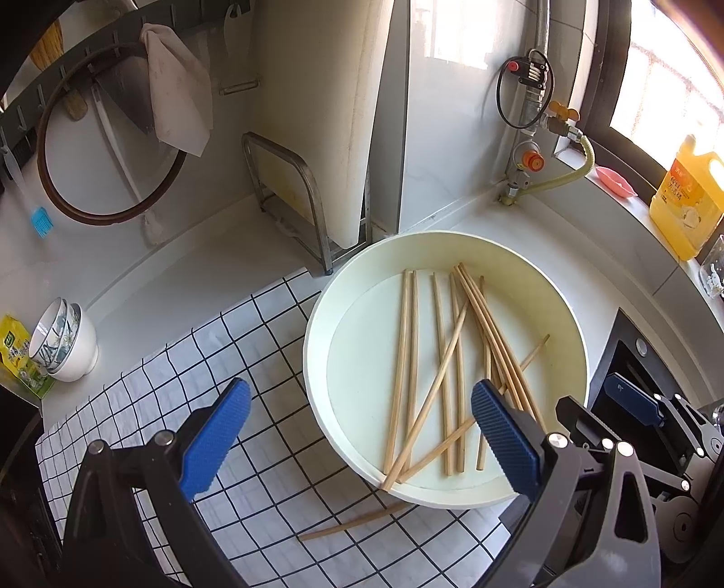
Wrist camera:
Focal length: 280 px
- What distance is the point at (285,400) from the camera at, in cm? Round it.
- 26 centimetres
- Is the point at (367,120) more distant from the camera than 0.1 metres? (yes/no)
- yes
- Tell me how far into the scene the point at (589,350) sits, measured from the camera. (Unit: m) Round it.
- 0.28 metres
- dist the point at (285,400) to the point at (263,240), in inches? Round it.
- 10 inches
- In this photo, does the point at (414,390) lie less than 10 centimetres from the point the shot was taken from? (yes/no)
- no
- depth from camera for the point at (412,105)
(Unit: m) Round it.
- 0.21 metres
